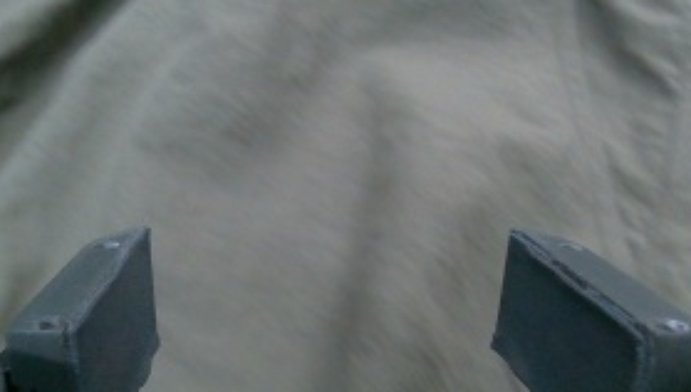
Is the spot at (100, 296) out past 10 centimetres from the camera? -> no
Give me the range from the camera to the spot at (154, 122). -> 20 centimetres
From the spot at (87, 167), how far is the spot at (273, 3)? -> 10 centimetres
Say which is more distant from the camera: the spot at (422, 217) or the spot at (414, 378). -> the spot at (422, 217)
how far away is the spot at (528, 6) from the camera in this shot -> 23 centimetres
